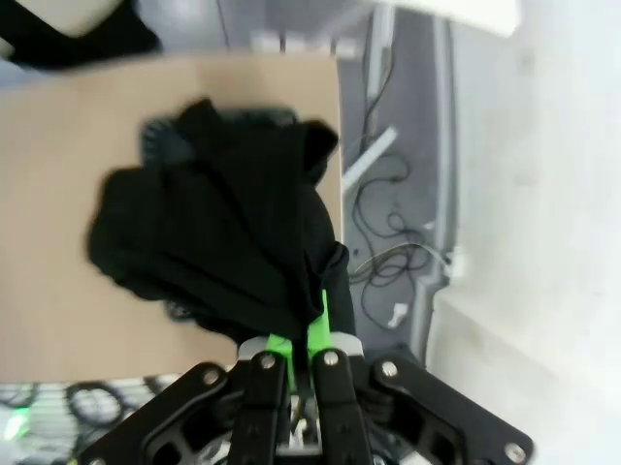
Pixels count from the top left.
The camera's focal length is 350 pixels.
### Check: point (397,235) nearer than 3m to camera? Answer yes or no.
Yes.

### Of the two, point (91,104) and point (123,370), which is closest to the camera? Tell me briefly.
The nearer one is point (91,104).

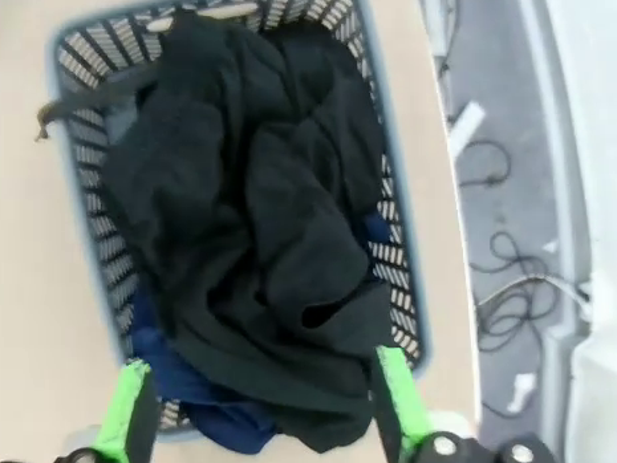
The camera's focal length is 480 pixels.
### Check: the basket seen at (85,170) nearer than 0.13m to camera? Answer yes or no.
No.

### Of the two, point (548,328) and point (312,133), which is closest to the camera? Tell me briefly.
The nearer one is point (312,133).

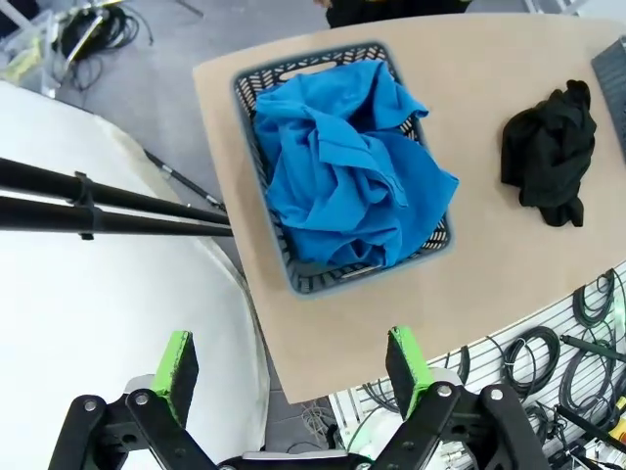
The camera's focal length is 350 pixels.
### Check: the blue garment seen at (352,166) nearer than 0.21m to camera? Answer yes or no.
No.

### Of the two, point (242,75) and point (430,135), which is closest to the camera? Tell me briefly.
The nearer one is point (242,75).

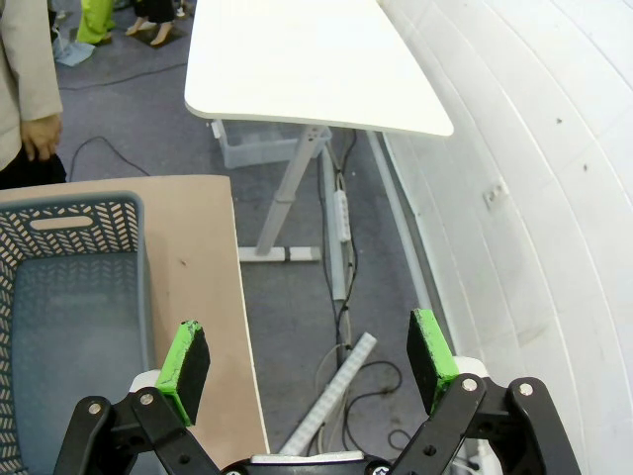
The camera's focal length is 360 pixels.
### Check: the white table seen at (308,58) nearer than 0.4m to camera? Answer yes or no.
No.

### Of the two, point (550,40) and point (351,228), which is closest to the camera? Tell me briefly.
The nearer one is point (550,40).

